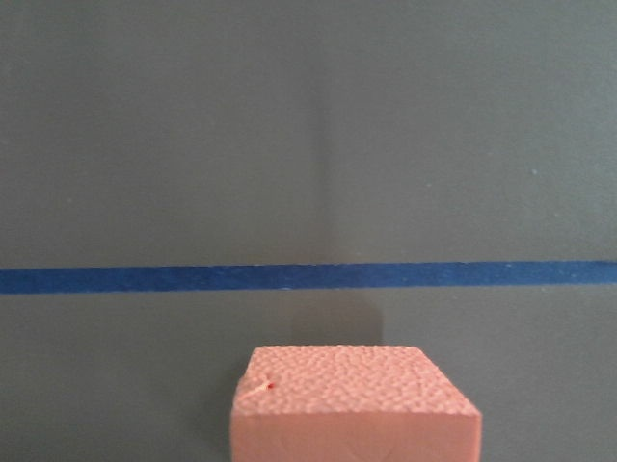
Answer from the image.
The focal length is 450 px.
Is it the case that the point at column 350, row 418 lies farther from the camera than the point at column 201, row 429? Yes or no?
no

